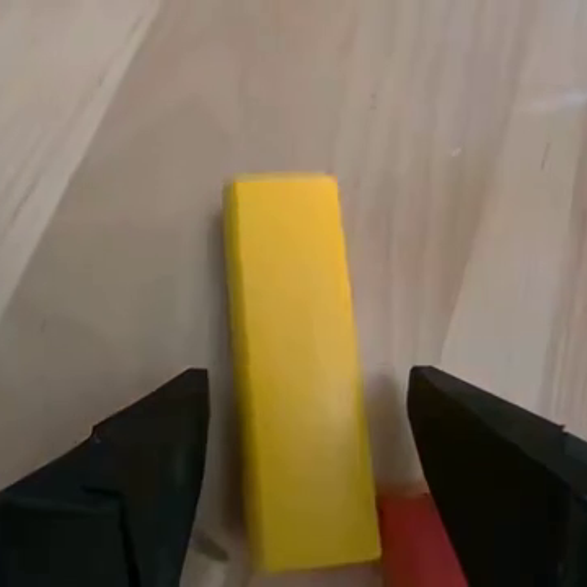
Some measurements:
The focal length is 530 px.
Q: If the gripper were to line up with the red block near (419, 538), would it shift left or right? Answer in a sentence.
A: In this image, the red block near (419, 538) sits on the gripper's right.
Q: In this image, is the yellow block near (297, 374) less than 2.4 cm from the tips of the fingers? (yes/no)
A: Yes.
